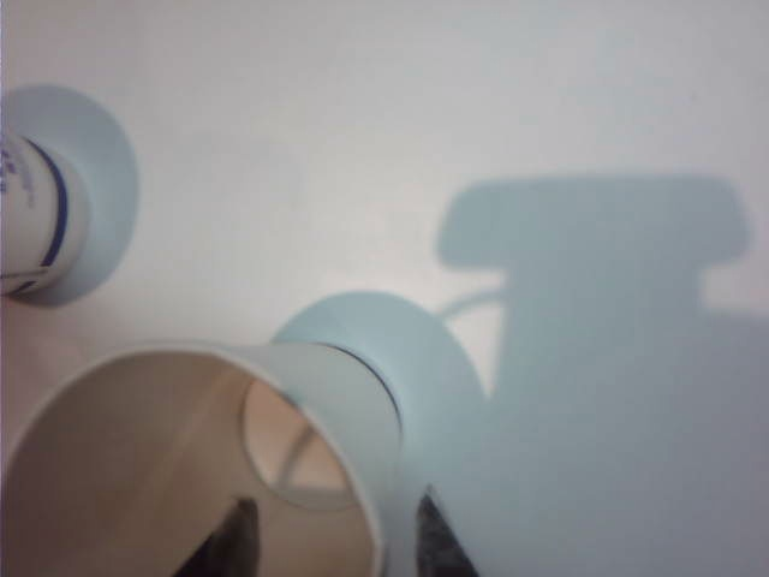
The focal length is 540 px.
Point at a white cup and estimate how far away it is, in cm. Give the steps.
Position in the image: (43, 209)
Edges: (44, 148), (44, 285)
Size in pixels = 285 - 148 = 137 px
True size ≈ 4.5 cm
Distance = focal length * true size / size in pixels = 540 * 4.5 / 137 = 17.7 cm
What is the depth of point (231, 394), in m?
0.175
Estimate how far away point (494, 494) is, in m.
0.167
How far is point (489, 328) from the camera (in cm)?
16.6
